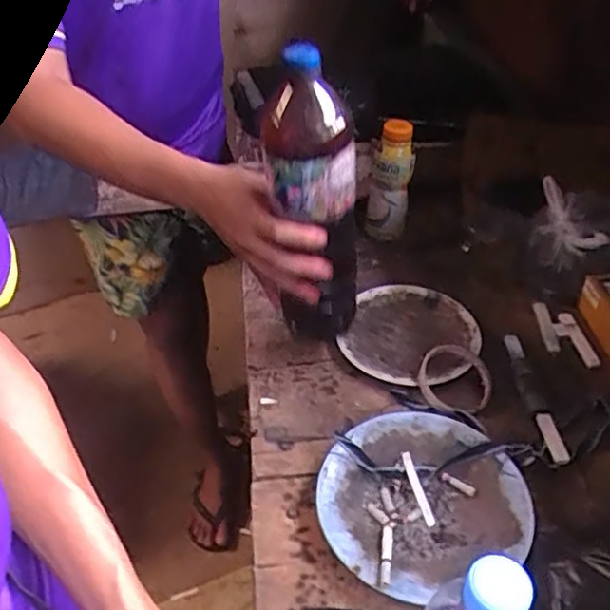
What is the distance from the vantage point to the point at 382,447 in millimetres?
642

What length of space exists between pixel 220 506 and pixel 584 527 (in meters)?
1.027

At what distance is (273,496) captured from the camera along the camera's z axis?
62.1 centimetres

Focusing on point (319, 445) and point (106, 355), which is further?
point (106, 355)

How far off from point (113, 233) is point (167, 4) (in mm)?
387

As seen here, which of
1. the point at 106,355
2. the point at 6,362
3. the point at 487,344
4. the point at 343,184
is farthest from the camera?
the point at 106,355

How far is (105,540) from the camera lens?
1.403 ft

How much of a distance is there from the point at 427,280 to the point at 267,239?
12.12 inches

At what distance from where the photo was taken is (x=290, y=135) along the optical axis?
1.890ft

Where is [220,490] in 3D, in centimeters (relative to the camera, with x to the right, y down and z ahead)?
(-19.4, 42.8, 146.9)

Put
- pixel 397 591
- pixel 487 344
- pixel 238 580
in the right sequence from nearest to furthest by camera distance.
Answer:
1. pixel 397 591
2. pixel 487 344
3. pixel 238 580

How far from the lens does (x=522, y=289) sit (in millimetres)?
831

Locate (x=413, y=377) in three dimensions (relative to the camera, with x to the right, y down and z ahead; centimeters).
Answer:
(12.2, 8.1, 71.4)

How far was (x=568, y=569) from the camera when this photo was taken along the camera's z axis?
1.662 feet

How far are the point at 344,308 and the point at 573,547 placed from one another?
1.082 feet

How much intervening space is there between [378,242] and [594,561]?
1.747ft

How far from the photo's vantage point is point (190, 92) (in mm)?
1062

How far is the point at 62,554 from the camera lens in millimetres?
424

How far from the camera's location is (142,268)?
1.158 m

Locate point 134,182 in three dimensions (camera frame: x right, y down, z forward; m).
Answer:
(-0.187, -0.134, 0.699)

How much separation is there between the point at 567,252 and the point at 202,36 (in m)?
0.669

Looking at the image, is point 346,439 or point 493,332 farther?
point 493,332

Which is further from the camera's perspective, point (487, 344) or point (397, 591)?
point (487, 344)
